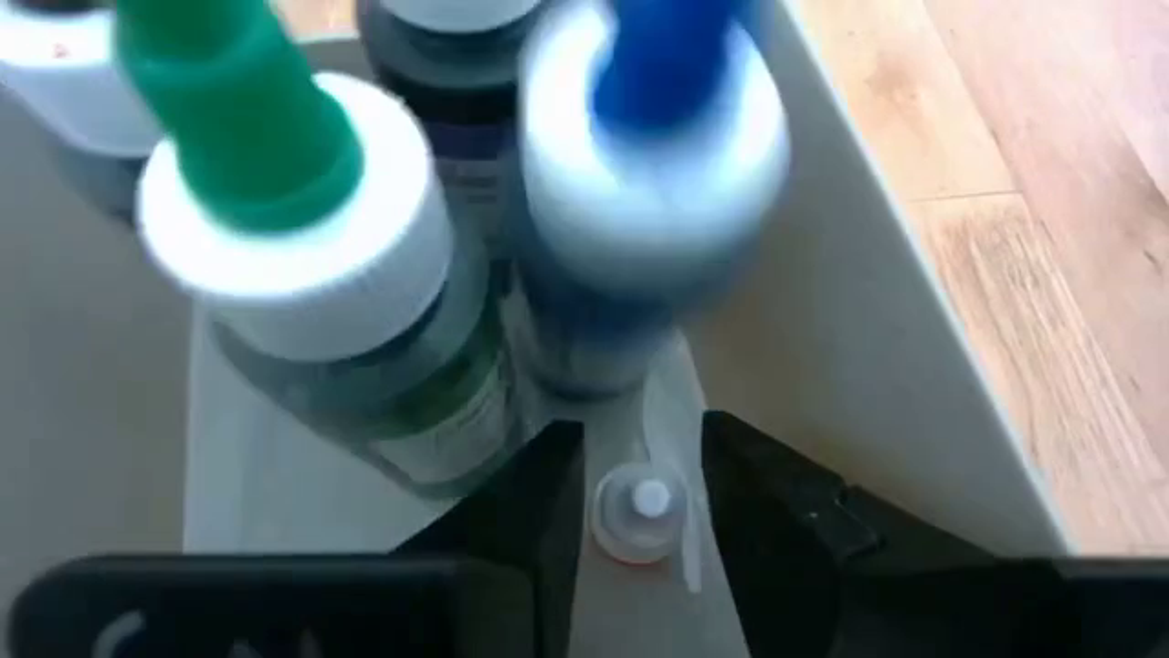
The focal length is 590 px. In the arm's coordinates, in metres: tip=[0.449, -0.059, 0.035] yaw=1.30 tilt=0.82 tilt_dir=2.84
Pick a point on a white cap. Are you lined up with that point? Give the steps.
White cap: at (322, 289)
Going straight down, the gripper lands at: (628, 467)
Error right in the picture ~ -0.036 m
Error up in the picture ~ -0.006 m (as if seen from straight overhead; perspective puts the point's pixel above the landing spot)
Picture right, in the arm's axes = (cos(yaw), sin(yaw)) = (cos(1.30), sin(1.30)) = (0.267, 0.964)
Picture up, in the arm's axes = (-sin(yaw), cos(yaw)) = (-0.964, 0.267)
Move = error right * picture right + error up * picture up = -0.036 * (0.267, 0.964) + (-0.006) * (-0.964, 0.267) = (-0.004, -0.036) m
Goal = tip + move = (0.449, -0.059) + (-0.004, -0.036) = (0.445, -0.095) m
Length of the move = sqrt((-0.004)**2 + (-0.036)**2) = 0.036 m
Lined up (within 0.02 m)? 0.036 >= 0.02, so no
